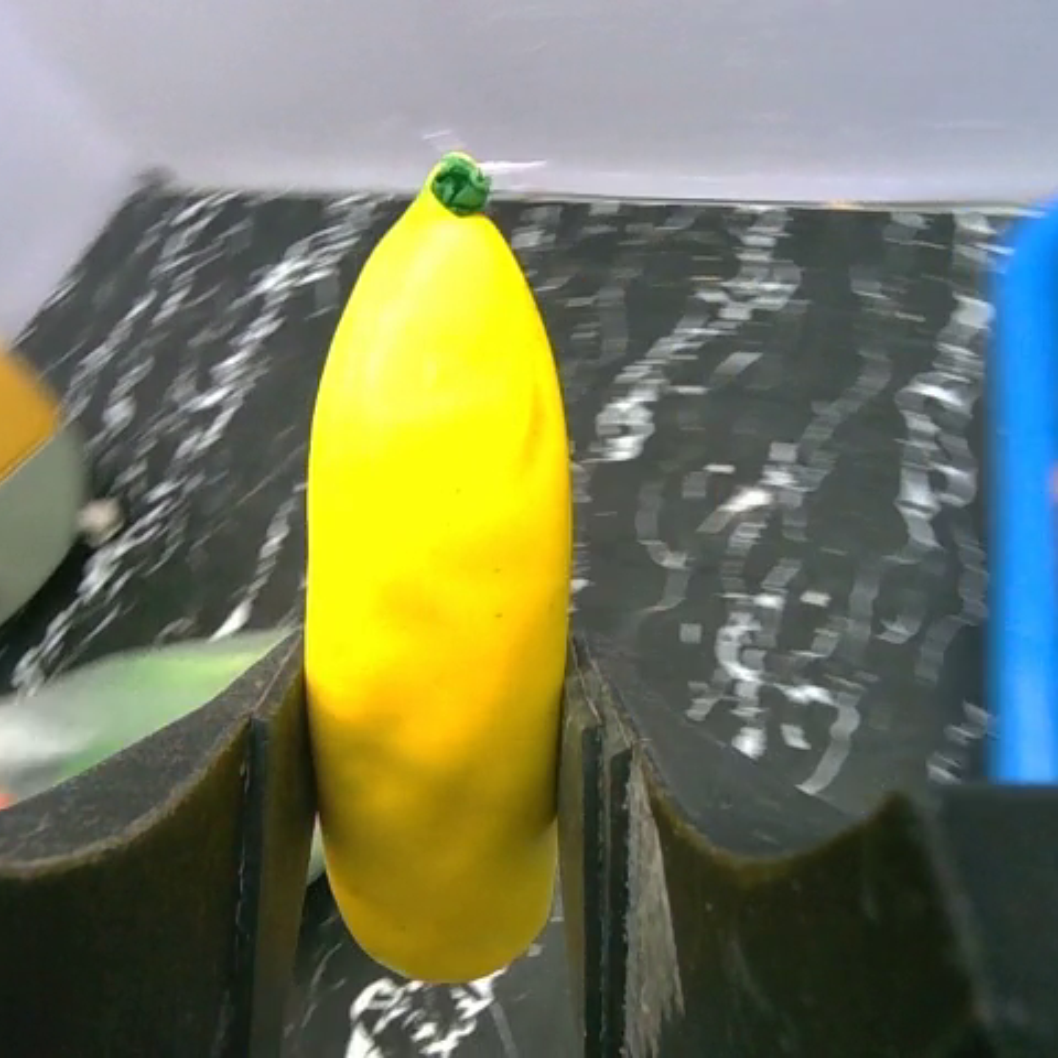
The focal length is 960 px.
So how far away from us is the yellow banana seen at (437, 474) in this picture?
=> Its depth is about 4.2 inches.
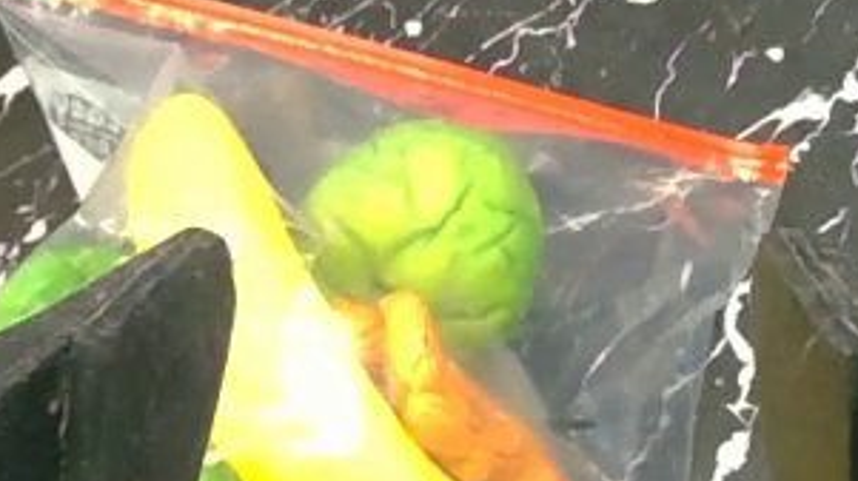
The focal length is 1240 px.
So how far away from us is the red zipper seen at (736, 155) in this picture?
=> Its depth is about 16.9 inches.
